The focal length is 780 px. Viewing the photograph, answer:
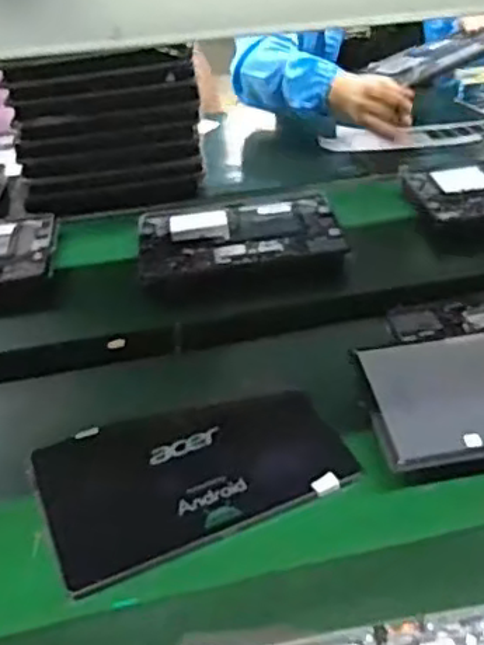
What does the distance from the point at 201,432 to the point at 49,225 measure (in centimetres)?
45.8

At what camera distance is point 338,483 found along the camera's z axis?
0.67 metres

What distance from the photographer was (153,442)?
0.73 metres

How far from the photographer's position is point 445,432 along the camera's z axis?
0.67 metres

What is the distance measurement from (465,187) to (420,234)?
134 millimetres

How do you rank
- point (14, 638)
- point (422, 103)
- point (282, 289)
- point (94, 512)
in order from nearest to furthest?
point (14, 638) < point (94, 512) < point (282, 289) < point (422, 103)

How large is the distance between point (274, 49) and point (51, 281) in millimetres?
579

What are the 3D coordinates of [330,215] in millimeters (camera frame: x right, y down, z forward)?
(117, -142, 1017)

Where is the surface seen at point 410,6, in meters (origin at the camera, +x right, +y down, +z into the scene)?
(0.084, -0.159, 0.374)

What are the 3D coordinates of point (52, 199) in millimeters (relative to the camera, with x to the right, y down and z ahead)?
(-269, -178, 1141)

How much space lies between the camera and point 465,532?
61.7cm

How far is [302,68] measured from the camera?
1203 mm

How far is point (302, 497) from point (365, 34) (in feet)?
3.22

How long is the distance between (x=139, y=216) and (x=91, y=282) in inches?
5.25

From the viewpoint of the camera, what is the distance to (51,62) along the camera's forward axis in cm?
103.4

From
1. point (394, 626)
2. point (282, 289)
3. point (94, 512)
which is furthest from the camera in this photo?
point (282, 289)

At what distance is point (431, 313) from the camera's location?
822 mm

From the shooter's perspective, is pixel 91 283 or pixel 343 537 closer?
pixel 343 537

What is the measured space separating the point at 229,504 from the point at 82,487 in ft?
0.42

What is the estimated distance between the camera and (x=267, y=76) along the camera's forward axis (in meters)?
1.25

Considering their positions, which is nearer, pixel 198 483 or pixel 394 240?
pixel 198 483

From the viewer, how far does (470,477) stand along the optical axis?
2.133 ft

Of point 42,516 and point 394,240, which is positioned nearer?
point 42,516
